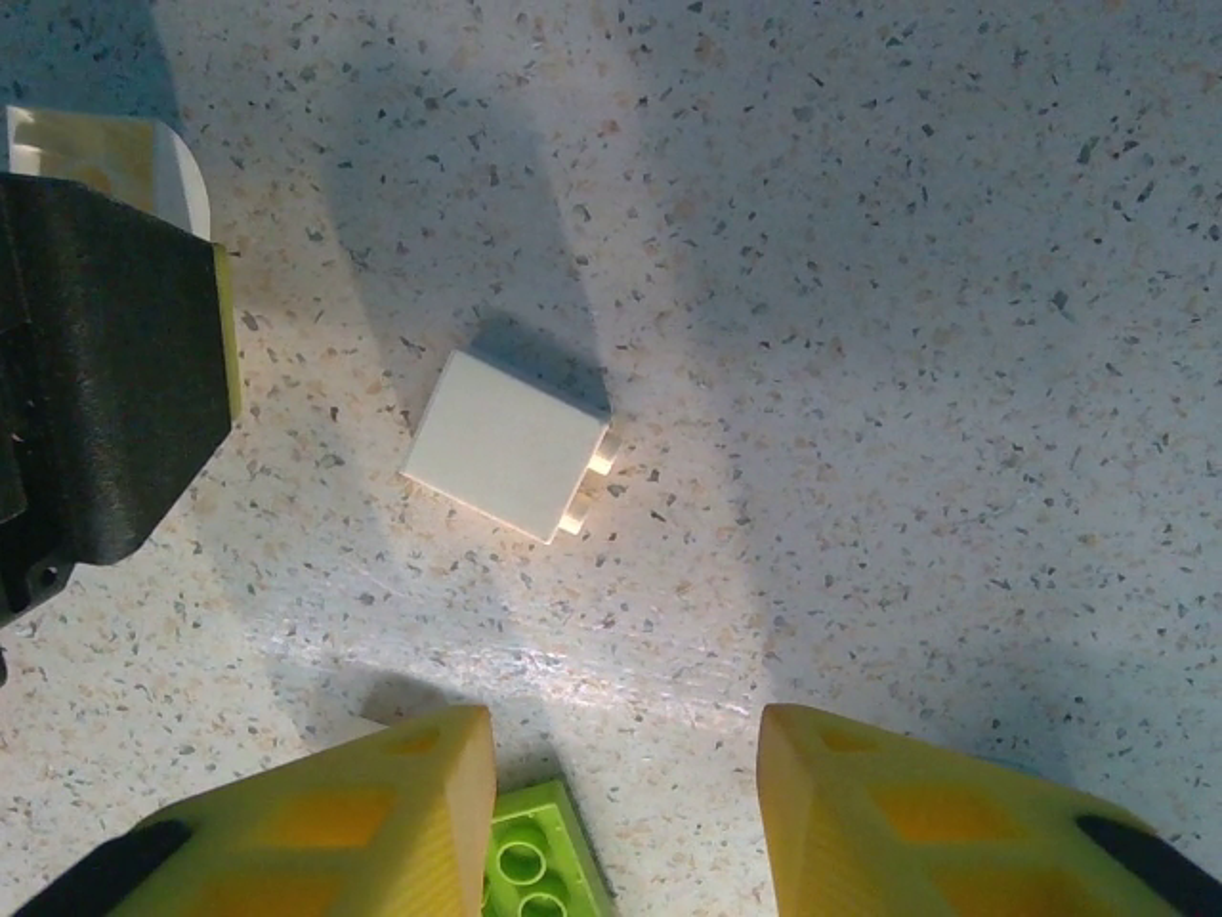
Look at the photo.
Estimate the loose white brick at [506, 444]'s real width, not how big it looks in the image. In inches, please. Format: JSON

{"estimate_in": 1.5}

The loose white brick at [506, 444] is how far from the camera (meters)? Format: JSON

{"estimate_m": 0.166}

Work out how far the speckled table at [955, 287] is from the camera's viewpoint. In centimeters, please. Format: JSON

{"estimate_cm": 16.9}

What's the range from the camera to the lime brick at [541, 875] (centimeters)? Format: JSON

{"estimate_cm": 19.3}

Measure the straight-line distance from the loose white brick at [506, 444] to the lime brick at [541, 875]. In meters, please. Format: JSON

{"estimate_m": 0.115}

